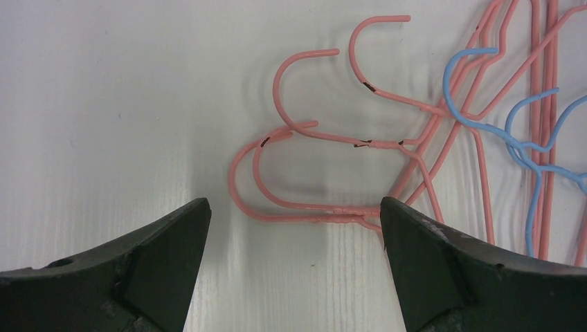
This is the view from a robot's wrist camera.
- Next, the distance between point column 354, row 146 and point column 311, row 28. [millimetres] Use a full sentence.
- A straight line from point column 354, row 146 to point column 311, row 28 would be 88 millimetres long.
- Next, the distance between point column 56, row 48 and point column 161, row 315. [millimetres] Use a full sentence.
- A straight line from point column 56, row 48 to point column 161, row 315 would be 182 millimetres long.
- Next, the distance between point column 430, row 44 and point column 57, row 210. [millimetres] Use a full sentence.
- A straight line from point column 430, row 44 to point column 57, row 210 would be 271 millimetres long.
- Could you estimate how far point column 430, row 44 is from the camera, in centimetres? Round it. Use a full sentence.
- Along the camera's viewing axis, point column 430, row 44 is 22 centimetres out.
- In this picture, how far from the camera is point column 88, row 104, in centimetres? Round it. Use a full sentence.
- In this image, the depth of point column 88, row 104 is roughly 18 centimetres.
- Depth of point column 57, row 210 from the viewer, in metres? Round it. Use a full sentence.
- Looking through the camera, point column 57, row 210 is about 0.18 metres away.
